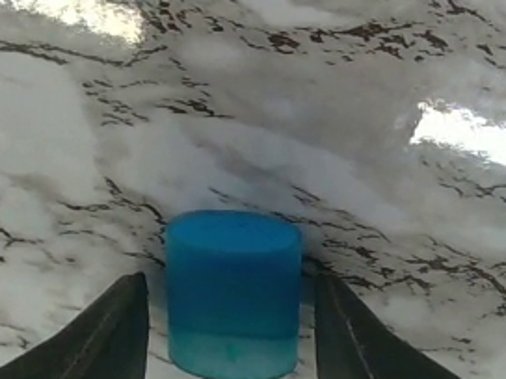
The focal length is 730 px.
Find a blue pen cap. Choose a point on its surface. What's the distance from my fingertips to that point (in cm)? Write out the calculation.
Where the fingertips would meet: pixel (229, 295), depth ≈ 14.9 cm
Blue pen cap: pixel (231, 259), depth ≈ 13.5 cm
Forward = object depth - fingertip depth = 13.5 - 14.9 = -1.4 cm
Right of the fingertips ≈ 0.1 cm
Down from the fingertips ≈ -0.9 cm
Straight-line distance = √(forward² + right² + down²) = √((-1.4)² + 0.1² + (-0.9)²) = 1.7 cm
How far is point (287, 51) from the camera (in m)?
0.126
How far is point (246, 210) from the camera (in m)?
0.143
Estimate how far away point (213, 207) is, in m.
0.143
